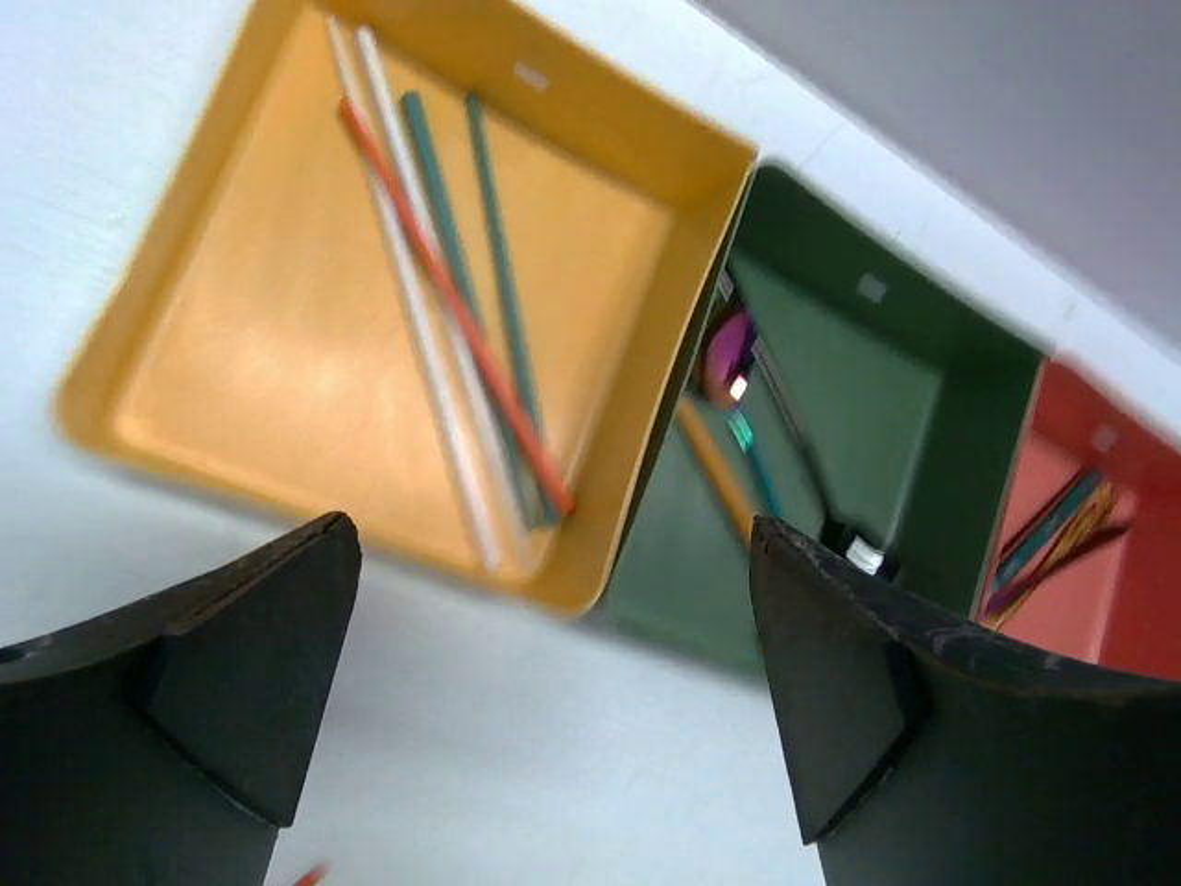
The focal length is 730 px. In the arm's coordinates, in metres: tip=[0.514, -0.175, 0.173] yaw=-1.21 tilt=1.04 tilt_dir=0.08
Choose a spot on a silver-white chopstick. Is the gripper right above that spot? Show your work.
Silver-white chopstick: pixel (395, 240)
Spot straight below the gripper: (396, 522)
Error right in the image ≈ -0.005 m
Error up in the image ≈ 0.114 m
Image right, in the arm's axes = (cos(yaw), sin(yaw)) = (cos(-1.21), sin(-1.21)) = (0.353, -0.936)
Image up, in the arm's axes = (-sin(yaw), cos(yaw)) = (0.936, 0.353)
Move = error right · image right + error up · image up = -0.005 · (0.353, -0.936) + 0.114 · (0.936, 0.353) = (0.105, 0.045) m
Target = tip + move = (0.514, -0.175) + (0.105, 0.045) = (0.619, -0.130) m
Length of the move = √(0.105² + 0.045²) = 0.114 m
Lined up (within 0.02 m)? 0.114 ≥ 0.02, so no
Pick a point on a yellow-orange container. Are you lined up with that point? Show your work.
Yellow-orange container: pixel (248, 364)
Spot straight below the gripper: (396, 522)
Error right in the image ≈ -0.058 m
Error up in the image ≈ 0.059 m
Image right, in the arm's axes = (cos(yaw), sin(yaw)) = (cos(-1.21), sin(-1.21)) = (0.353, -0.936)
Image up, in the arm's axes = (-sin(yaw), cos(yaw)) = (0.936, 0.353)
Move = error right · image right + error up · image up = -0.058 · (0.353, -0.936) + 0.059 · (0.936, 0.353) = (0.035, 0.075) m
Target = tip + move = (0.514, -0.175) + (0.035, 0.075) = (0.549, -0.100) m
Length of the move = √(0.035² + 0.075²) = 0.083 m
Lined up (within 0.02 m)? 0.083 ≥ 0.02, so no
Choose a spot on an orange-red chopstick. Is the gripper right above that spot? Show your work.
Orange-red chopstick: pixel (543, 466)
Spot straight below the gripper: (396, 522)
Error right in the image ≈ 0.058 m
Error up in the image ≈ 0.024 m
Image right, in the arm's axes = (cos(yaw), sin(yaw)) = (cos(-1.21), sin(-1.21)) = (0.353, -0.936)
Image up, in the arm's axes = (-sin(yaw), cos(yaw)) = (0.936, 0.353)
Move = error right · image right + error up · image up = 0.058 · (0.353, -0.936) + 0.024 · (0.936, 0.353) = (0.043, -0.046) m
Target = tip + move = (0.514, -0.175) + (0.043, -0.046) = (0.557, -0.221) m
Length of the move = √(0.043² + (-0.046)²) = 0.063 m
Lined up (within 0.02 m)? 0.063 ≥ 0.02, so no
